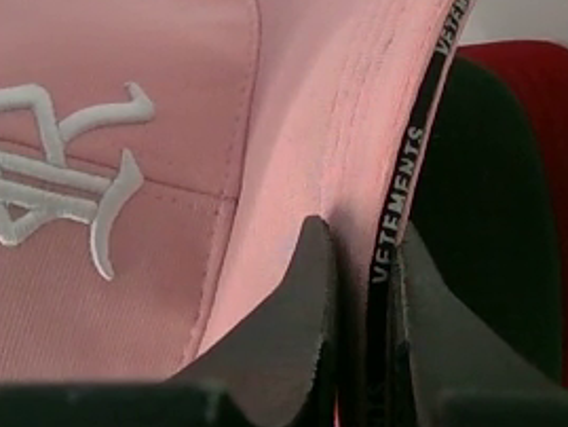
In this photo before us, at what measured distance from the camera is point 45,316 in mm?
191

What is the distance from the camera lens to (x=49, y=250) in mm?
192

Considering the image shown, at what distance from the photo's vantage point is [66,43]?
0.204 m

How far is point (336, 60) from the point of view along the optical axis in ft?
0.549

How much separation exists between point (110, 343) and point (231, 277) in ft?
0.102

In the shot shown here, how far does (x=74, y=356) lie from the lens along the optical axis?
191 mm

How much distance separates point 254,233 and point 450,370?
100 millimetres

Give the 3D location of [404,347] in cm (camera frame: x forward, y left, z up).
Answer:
(9.0, -1.3, -1.4)

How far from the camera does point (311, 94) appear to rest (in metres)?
0.172

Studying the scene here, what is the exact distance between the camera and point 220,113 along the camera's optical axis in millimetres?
199

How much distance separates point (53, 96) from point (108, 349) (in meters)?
0.060

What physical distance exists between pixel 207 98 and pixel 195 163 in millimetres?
17

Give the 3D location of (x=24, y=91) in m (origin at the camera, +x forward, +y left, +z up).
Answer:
(0.197, 0.059, 0.028)

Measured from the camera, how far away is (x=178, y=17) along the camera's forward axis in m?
0.212

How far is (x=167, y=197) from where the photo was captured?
0.194m

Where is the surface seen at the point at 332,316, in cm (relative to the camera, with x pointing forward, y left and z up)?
(10.2, -0.6, -1.2)
